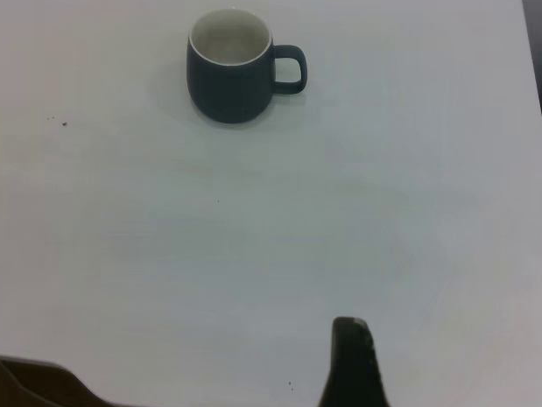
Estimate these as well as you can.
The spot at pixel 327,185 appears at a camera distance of 54.1 centimeters.
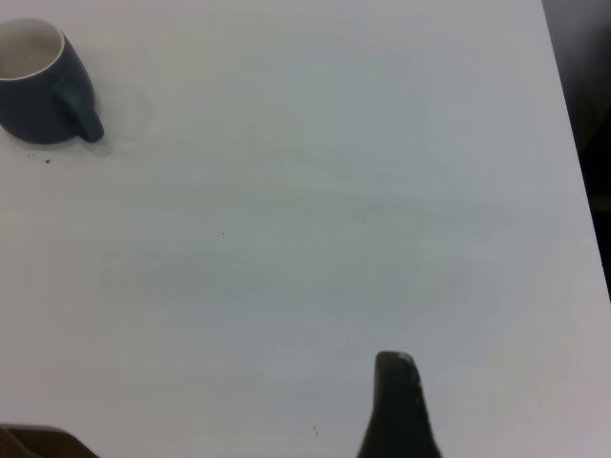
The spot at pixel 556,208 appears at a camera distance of 54.5 centimeters.
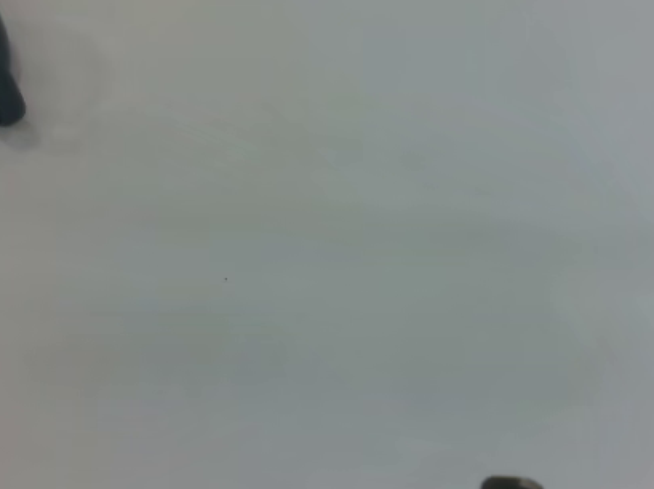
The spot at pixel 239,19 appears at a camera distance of 61.8 centimeters.
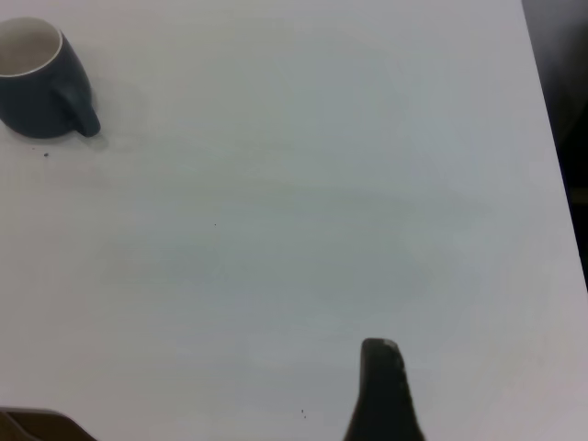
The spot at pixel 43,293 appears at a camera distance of 48.8 centimeters.
